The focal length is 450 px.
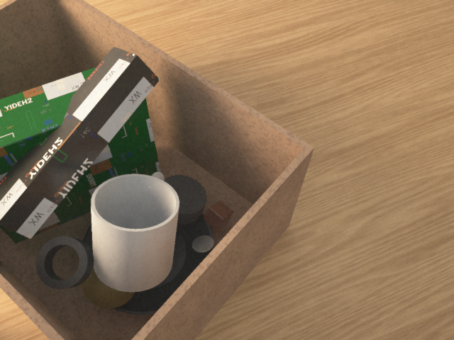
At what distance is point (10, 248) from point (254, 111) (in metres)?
0.333

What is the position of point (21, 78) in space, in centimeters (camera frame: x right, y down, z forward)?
(-26.5, -11.8, 57.7)

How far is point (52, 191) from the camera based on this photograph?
40.6 cm

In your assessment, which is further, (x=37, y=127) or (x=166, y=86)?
(x=166, y=86)

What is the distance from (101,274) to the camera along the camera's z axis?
418 mm

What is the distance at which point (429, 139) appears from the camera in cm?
62.7

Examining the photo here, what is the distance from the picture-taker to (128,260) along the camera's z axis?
1.291 ft

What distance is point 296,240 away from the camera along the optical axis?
1.779 ft

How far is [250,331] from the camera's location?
1.590 ft

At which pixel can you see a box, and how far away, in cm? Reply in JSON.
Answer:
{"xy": [74, 141], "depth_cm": 40.2}

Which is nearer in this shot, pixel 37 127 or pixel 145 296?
pixel 37 127

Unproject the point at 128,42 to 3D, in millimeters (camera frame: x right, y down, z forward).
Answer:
(-108, -141, 494)

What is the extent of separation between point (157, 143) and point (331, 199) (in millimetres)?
243

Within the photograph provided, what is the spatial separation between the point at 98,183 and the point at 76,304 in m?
0.137

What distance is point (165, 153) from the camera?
1.976ft

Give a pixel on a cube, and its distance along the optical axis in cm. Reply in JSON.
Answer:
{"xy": [218, 215], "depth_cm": 51.0}

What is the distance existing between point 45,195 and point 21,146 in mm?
52

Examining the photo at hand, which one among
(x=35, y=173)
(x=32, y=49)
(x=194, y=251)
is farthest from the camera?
(x=32, y=49)

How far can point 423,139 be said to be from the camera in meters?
0.626
